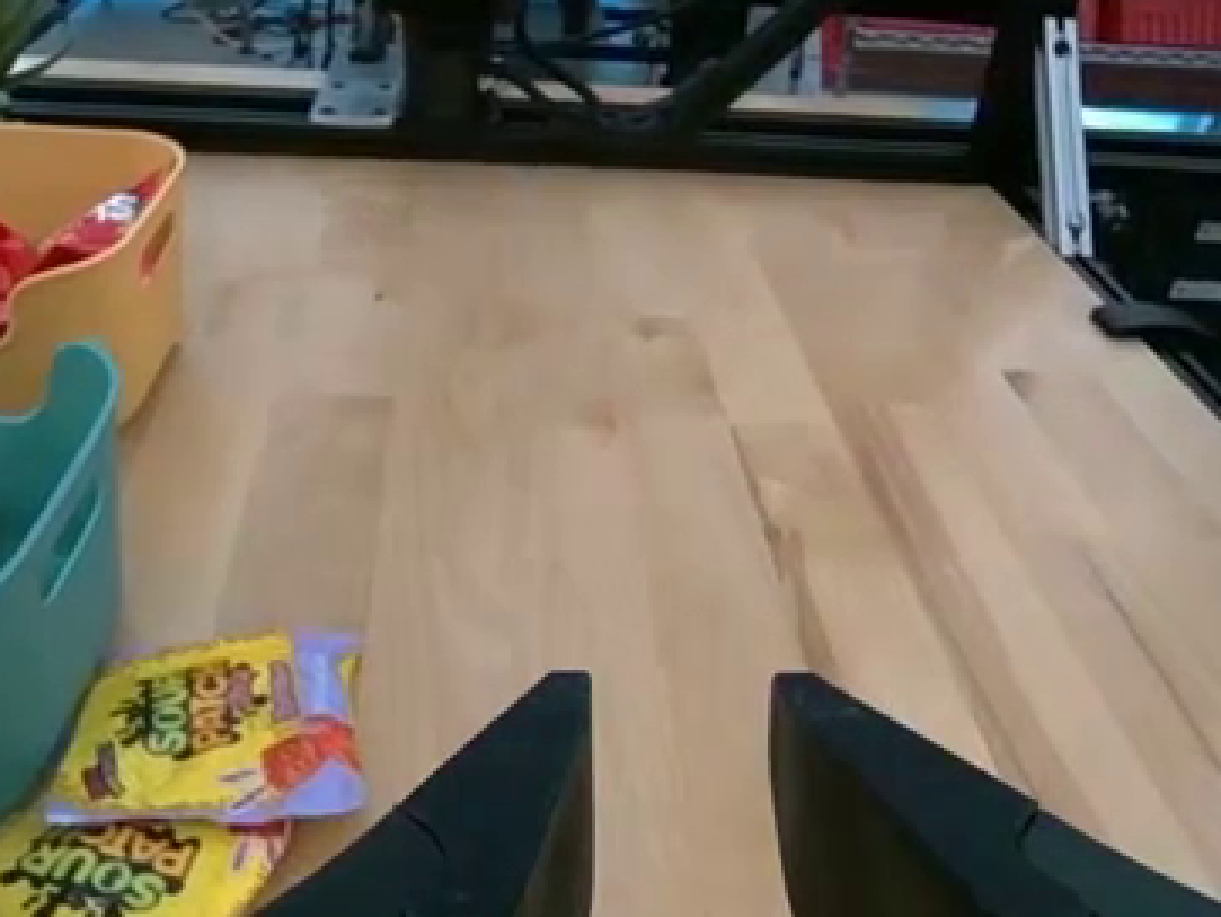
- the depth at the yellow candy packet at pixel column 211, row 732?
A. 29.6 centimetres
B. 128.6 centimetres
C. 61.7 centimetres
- A
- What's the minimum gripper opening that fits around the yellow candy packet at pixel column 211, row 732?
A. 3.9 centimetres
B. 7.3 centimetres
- B
